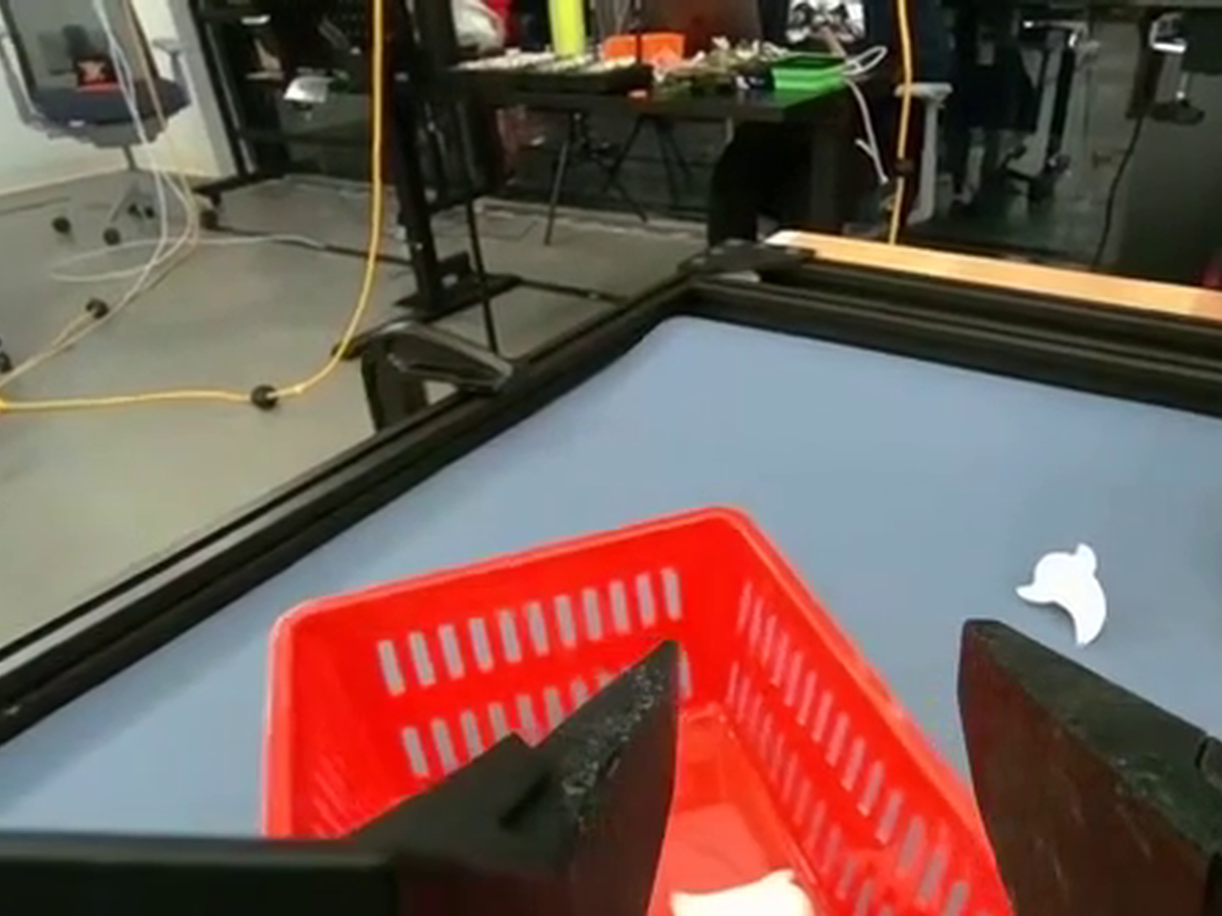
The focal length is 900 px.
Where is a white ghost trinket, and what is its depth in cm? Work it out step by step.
Position in the image: (1068, 589)
Opposite edges: (1040, 559), (1105, 615)
Apparent size = sqrt((1105 - 1040)**2 + (615 - 559)**2) = 86 px
Actual size ~ 2.6 cm
Depth = focal length * actual size / apparent size = 900 * 2.6 / 86 = 27.2 cm
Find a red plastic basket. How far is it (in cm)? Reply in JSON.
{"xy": [448, 660], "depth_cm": 21.4}
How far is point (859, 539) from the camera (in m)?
0.314
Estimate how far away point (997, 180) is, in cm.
318.0
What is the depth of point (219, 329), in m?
2.832
